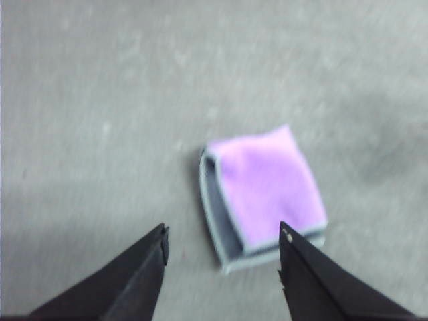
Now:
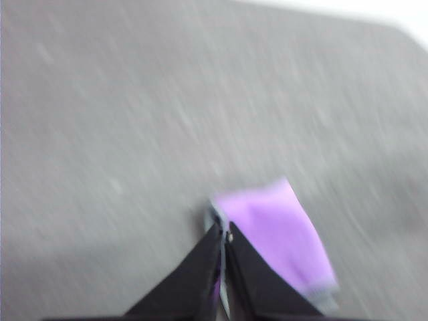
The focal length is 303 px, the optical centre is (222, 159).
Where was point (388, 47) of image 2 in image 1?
out of view
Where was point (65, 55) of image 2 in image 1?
out of view
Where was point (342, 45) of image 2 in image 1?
out of view
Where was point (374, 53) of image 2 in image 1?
out of view
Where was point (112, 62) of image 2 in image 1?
out of view
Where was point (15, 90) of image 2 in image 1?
out of view
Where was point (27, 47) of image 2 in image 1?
out of view
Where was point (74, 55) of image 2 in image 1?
out of view
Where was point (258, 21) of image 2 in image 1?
out of view
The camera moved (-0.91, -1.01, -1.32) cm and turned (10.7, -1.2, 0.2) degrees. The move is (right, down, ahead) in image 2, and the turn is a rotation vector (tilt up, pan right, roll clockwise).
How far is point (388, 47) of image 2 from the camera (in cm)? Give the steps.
Same point in image 1: out of view, so can't triangulate
Depth by eye: about 79.3 cm
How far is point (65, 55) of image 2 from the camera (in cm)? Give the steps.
Same point in image 1: out of view, so can't triangulate
Depth by eye: about 46.5 cm
